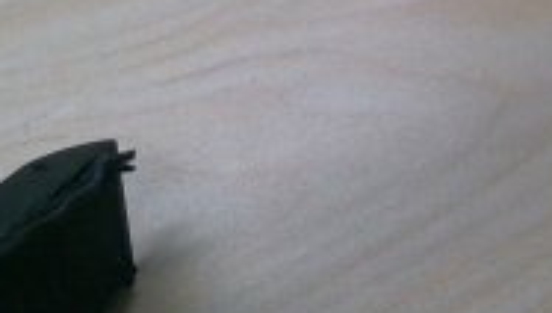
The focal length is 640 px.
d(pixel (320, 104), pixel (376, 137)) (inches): 0.5
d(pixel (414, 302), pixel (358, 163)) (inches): 1.0
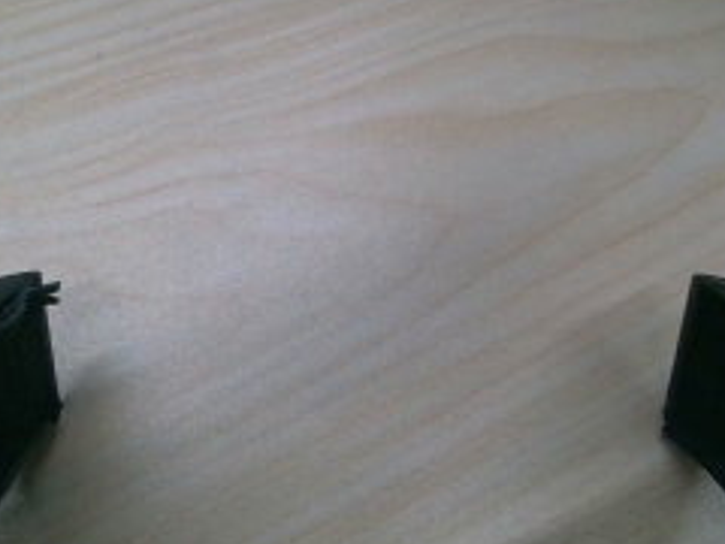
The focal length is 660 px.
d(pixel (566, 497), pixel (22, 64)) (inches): 4.8
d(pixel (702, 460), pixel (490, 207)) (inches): 2.0
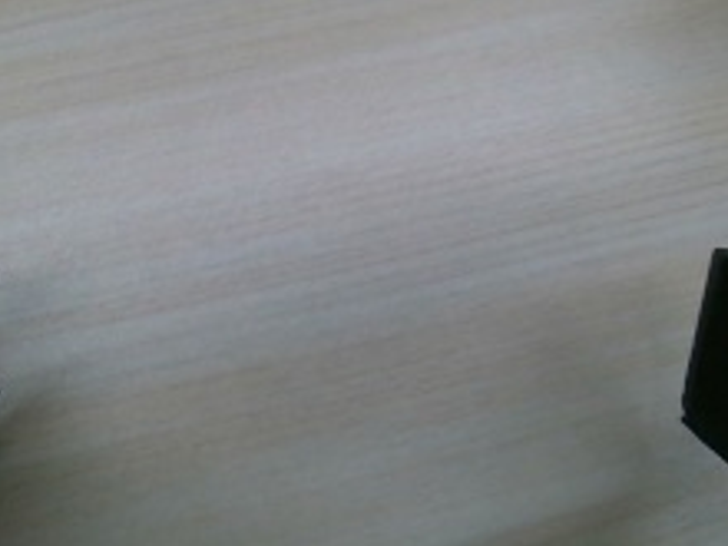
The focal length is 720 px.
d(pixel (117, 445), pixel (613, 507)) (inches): 2.7
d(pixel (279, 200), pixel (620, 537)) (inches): 2.7
